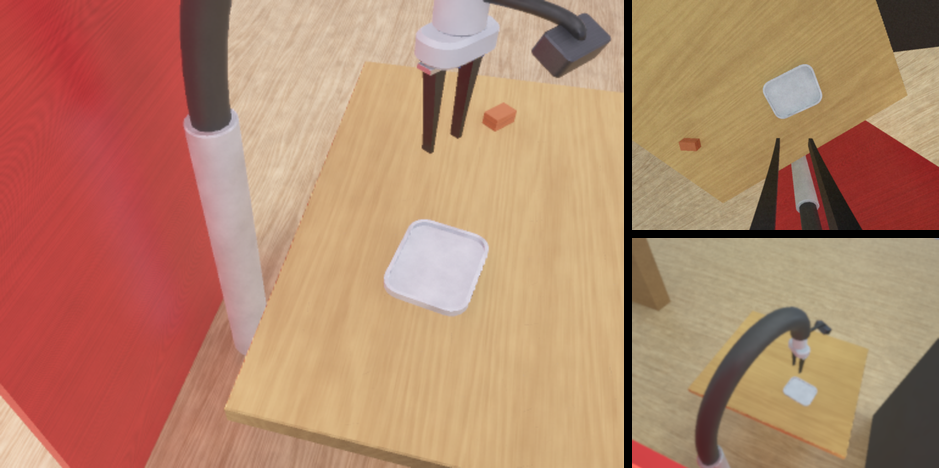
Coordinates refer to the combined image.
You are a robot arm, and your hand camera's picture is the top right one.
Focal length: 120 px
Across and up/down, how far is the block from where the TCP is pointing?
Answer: 11.1 in left, then 4.4 in down
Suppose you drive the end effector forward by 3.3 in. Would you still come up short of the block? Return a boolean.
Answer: true
